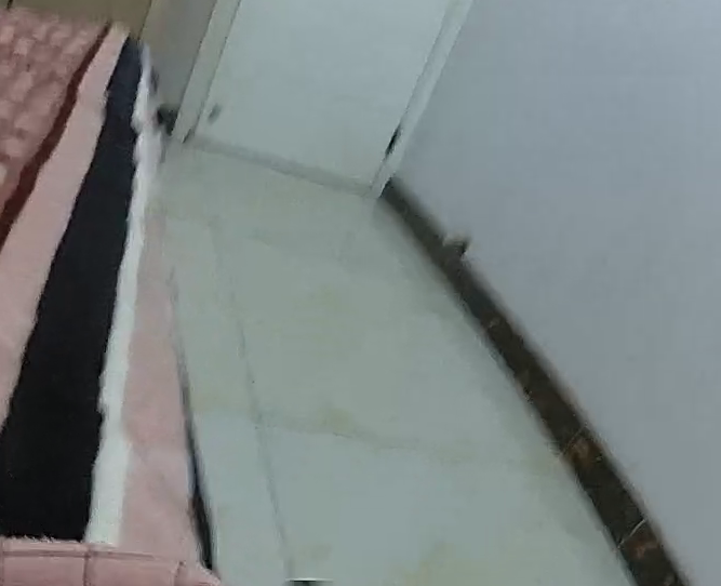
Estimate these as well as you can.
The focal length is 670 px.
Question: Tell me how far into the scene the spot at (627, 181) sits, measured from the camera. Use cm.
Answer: Roughly 153.4 centimeters

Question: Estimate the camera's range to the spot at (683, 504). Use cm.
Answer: Roughly 117.4 centimeters

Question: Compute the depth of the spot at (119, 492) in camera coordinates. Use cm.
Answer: Roughly 18.7 centimeters

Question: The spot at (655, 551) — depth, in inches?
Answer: Roughly 45.8 inches

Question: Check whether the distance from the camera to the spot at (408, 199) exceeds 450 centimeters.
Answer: No

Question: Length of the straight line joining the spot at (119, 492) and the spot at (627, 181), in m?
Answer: Roughly 1.573 meters

